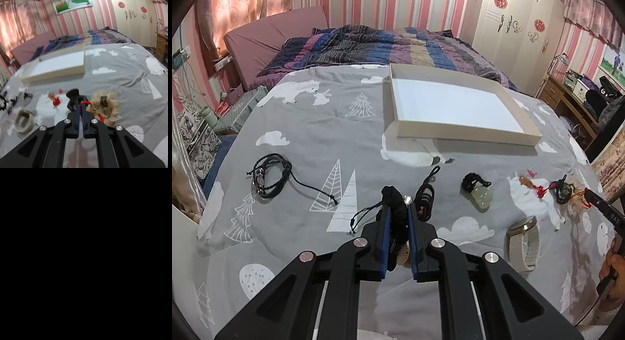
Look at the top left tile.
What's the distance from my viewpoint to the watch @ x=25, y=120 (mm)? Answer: 179 mm, roughly.
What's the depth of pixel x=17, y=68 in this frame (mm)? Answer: 1299 mm.
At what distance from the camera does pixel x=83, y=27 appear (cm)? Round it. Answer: The camera is 234 cm from pixel x=83, y=27.
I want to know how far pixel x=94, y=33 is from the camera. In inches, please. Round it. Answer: Its depth is about 69 in.
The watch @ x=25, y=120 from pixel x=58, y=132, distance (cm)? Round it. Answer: roughly 21 cm
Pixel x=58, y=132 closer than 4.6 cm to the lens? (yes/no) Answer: No
